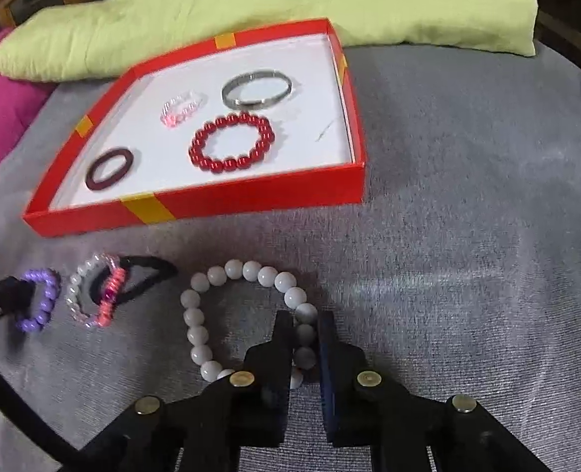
Let me check the distance from the point at (401,164) to the point at (423,67). Answer in inches. Just the number.
6.5
Which is closer to where the photo was taken from, the point at (495,224) or the point at (342,346)?
point at (342,346)
Give the 3D distance separating the point at (342,346) and the point at (221,319). Answer in inches. Just the number.
2.8
How much further away from here is the point at (73,93) than the point at (410,136) (inches)? Just the number.
7.8
Answer this for the image: the point at (221,319) closer to the camera than the point at (401,164)? Yes or no?
yes
